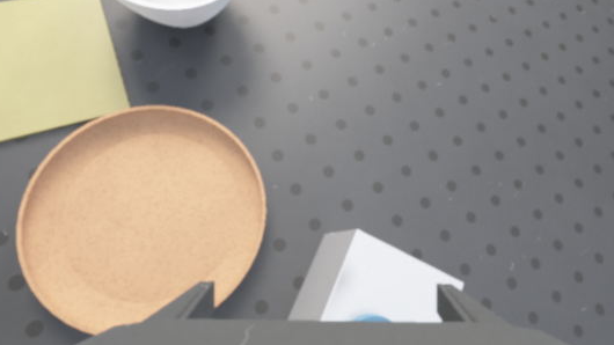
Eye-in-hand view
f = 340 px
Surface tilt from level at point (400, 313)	0 degrees
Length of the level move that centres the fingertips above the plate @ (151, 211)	0.10 m
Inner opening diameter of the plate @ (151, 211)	0.14 m
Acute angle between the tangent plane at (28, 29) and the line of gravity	90 degrees
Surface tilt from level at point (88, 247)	0 degrees
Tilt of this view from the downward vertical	16 degrees
